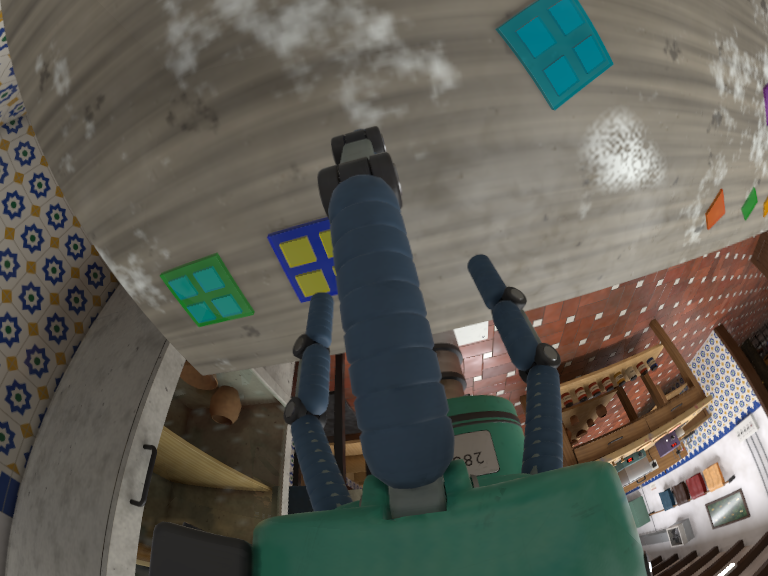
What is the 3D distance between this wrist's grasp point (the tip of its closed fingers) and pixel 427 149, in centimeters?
7.6

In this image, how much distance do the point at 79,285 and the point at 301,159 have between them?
112.3 centimetres

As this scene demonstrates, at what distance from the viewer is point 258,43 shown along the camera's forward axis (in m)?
0.134

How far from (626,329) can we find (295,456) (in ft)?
8.323

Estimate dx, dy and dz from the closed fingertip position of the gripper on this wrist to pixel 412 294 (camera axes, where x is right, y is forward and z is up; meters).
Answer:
(0.001, -0.122, -0.024)

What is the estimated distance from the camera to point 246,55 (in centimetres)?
13.7

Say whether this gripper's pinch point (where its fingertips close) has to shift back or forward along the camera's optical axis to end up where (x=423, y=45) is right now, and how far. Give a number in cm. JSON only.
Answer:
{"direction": "back", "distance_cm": 3.0}

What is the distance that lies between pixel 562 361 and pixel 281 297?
2.314 meters

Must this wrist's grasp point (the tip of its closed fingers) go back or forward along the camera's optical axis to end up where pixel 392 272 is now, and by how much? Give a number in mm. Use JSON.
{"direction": "back", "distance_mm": 122}

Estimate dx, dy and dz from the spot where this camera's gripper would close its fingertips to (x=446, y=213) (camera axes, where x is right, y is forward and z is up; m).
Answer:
(0.043, 0.049, 0.033)

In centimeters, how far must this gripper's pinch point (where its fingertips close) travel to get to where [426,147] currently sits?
7.7

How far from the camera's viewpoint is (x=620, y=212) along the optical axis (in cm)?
22.8

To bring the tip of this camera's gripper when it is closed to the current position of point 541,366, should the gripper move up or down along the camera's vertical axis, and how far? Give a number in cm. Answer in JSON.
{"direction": "down", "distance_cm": 5.8}

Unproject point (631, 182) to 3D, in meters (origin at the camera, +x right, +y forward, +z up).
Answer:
(0.226, 0.208, 0.097)

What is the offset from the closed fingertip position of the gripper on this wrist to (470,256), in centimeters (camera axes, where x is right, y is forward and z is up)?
(6.9, 7.7, 0.4)

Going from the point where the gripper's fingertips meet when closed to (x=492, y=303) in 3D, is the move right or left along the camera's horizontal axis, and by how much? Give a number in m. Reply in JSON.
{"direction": "right", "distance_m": 0.057}

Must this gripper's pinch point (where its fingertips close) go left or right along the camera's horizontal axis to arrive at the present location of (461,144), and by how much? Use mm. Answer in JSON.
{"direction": "right", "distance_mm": 49}

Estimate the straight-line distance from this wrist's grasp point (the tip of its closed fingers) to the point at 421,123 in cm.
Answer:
8.6

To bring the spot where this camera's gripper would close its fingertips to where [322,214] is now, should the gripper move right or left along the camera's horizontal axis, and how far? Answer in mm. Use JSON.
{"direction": "left", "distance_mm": 48}

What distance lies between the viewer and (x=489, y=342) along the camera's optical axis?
1.736 meters
